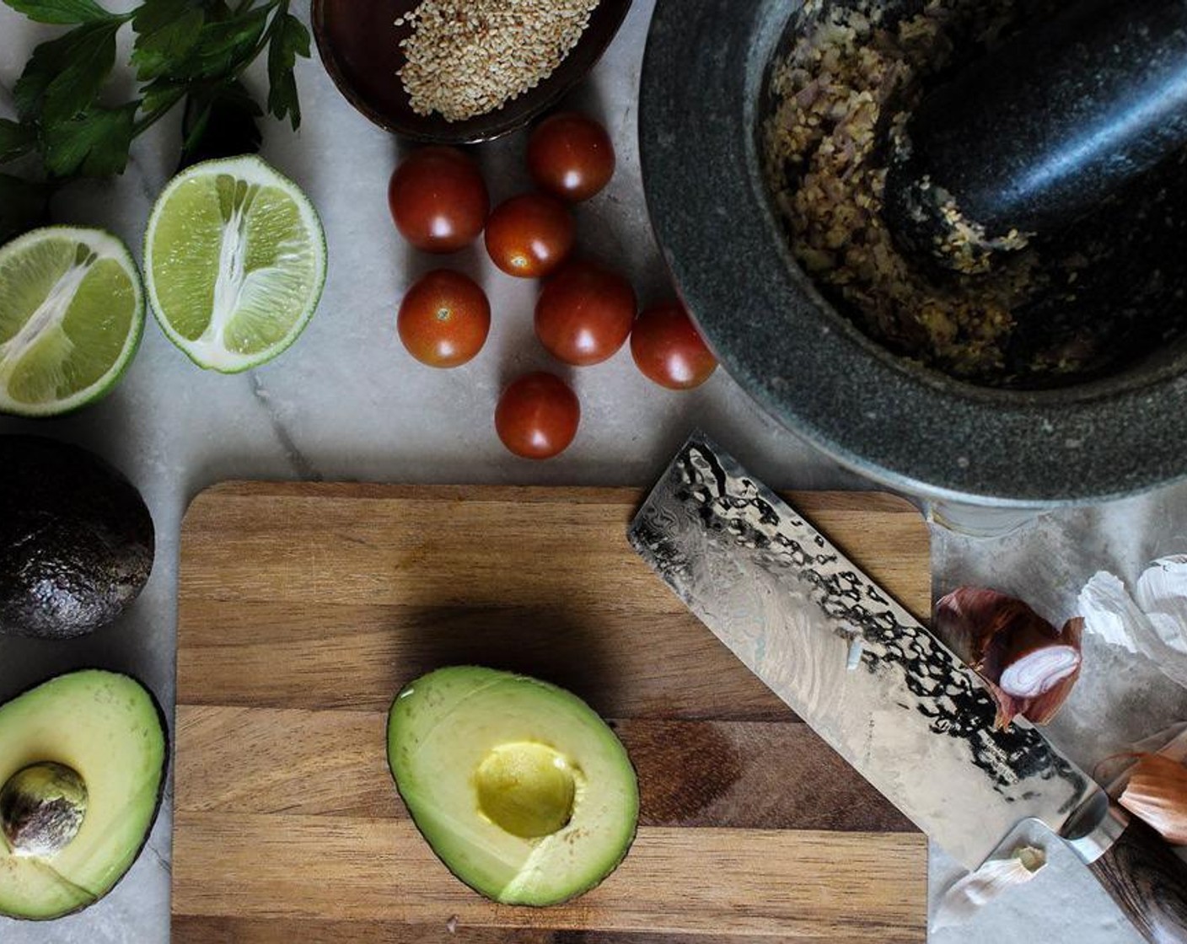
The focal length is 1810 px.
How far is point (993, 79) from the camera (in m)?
0.446
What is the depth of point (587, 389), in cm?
56.3
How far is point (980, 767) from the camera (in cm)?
52.7
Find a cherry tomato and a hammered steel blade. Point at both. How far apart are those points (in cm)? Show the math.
Cherry tomato: pixel (584, 313), depth ≈ 53.9 cm
Hammered steel blade: pixel (816, 648), depth ≈ 53.5 cm
Offset in the image plane ≈ 12.1 cm
Depth offset = 53.9 − 53.5 = 0.4 cm
Total distance = √(offset in the image plane² + depth offset²) = √(12.1² + 0.4²) = 12.1 cm
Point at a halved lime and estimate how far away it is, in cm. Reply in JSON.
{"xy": [233, 261], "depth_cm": 53.7}
